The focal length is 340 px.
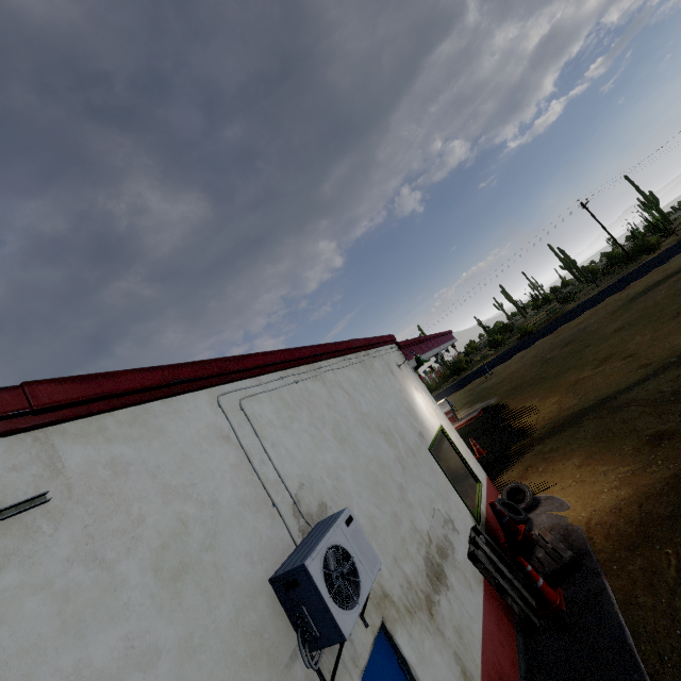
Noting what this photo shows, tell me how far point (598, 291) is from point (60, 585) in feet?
135

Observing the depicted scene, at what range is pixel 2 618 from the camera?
4.83ft

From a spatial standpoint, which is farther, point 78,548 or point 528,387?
point 528,387

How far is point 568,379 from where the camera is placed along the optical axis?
14594 millimetres

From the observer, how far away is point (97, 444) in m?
2.16

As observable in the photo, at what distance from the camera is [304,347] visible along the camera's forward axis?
194 inches

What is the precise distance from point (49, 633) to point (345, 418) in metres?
3.52

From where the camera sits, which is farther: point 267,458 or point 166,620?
point 267,458

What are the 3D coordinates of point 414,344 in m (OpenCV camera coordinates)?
(2.36, 0.12, 10.85)

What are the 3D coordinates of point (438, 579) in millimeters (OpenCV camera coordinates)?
(1214, 2946, 4199)

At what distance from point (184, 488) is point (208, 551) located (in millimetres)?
445

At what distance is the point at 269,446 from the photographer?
332 centimetres

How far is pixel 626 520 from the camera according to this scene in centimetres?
558

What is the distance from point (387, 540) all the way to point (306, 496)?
50.7 inches

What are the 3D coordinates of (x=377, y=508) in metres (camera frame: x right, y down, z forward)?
(0.44, 2.01, 4.09)

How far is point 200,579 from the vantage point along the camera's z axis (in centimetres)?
216

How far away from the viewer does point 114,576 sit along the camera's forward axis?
1.84 metres

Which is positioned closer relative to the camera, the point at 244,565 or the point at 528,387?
the point at 244,565

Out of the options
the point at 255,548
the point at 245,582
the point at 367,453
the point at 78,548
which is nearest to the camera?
the point at 78,548

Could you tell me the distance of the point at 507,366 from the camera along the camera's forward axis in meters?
25.6

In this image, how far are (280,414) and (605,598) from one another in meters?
5.08

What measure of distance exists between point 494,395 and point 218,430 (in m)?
20.6

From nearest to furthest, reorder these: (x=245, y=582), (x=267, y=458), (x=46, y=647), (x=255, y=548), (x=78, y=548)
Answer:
(x=46, y=647), (x=78, y=548), (x=245, y=582), (x=255, y=548), (x=267, y=458)
